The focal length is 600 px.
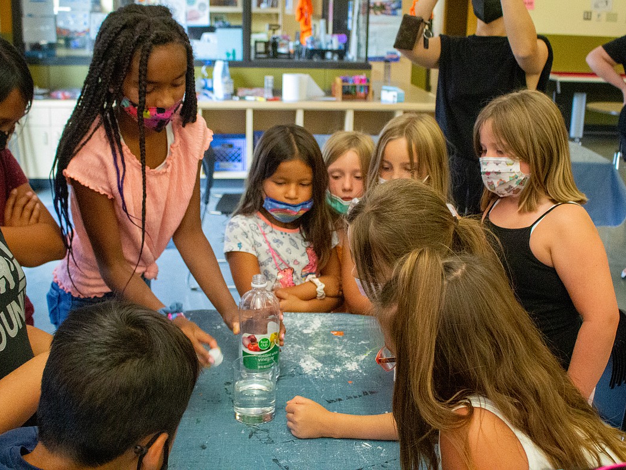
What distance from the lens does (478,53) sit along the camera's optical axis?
254 centimetres

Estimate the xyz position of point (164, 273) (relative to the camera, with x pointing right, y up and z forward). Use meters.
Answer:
(-0.97, -0.25, 3.91)

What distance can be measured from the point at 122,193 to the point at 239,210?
0.58 meters

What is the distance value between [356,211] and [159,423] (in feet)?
2.13

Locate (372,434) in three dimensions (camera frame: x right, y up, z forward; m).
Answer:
(0.11, -0.38, 1.14)

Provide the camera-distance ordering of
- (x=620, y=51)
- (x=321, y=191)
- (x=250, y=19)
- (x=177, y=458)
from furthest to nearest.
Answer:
(x=250, y=19)
(x=620, y=51)
(x=321, y=191)
(x=177, y=458)

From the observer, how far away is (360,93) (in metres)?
5.27

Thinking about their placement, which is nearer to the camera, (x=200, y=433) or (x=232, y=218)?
(x=200, y=433)

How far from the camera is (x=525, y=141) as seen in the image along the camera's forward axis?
159 centimetres

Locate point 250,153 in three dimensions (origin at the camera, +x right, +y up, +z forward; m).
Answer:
(-0.55, 0.71, 5.29)

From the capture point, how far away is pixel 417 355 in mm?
958

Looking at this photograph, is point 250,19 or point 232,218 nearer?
point 232,218

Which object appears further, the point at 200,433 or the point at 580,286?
the point at 580,286

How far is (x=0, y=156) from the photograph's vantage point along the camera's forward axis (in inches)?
59.3

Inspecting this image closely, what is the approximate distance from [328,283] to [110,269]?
2.41 ft

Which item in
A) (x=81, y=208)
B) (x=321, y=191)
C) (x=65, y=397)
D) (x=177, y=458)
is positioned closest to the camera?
(x=65, y=397)

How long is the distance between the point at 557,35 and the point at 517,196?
7806 millimetres

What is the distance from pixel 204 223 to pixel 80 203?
3376 mm

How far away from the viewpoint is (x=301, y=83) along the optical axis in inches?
202

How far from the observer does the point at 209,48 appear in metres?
5.53

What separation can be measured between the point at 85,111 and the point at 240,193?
2.99m

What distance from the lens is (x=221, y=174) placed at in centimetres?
535

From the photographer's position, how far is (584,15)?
8.20m
